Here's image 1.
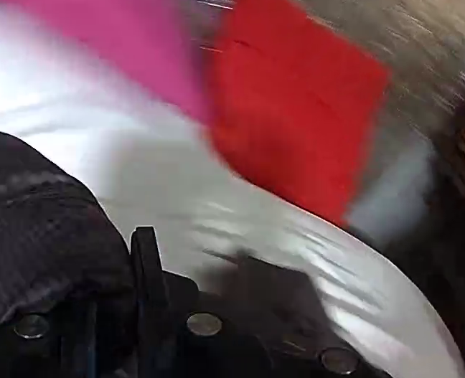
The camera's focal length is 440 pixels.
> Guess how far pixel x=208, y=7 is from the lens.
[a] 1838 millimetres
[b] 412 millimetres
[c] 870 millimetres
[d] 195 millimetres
[c] 870 millimetres
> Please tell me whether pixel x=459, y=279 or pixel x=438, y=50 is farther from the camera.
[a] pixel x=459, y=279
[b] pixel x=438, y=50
[a] pixel x=459, y=279
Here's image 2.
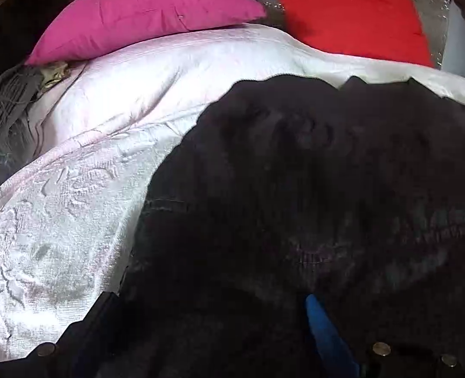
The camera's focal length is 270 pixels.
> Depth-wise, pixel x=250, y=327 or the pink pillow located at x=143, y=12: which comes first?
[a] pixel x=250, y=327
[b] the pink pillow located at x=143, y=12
[a] pixel x=250, y=327
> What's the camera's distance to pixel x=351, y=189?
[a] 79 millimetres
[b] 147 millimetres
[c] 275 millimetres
[b] 147 millimetres
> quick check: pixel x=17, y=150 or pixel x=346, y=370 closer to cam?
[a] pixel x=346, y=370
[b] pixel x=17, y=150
[a] pixel x=346, y=370
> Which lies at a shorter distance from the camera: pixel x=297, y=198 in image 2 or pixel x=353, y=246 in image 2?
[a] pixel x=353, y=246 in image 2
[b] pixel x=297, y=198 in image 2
[a] pixel x=353, y=246 in image 2
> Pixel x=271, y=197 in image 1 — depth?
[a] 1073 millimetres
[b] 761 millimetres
[b] 761 millimetres
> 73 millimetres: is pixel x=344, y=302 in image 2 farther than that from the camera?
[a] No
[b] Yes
[b] Yes
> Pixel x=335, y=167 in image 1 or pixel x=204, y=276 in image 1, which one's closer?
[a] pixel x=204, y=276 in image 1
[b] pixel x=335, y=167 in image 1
[a] pixel x=204, y=276 in image 1
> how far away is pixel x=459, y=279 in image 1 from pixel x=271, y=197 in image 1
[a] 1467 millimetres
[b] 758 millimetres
[b] 758 millimetres
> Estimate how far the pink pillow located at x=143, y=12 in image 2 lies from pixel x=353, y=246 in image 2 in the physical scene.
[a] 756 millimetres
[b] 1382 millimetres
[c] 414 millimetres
[c] 414 millimetres
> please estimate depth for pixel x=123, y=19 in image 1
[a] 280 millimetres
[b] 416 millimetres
[b] 416 millimetres
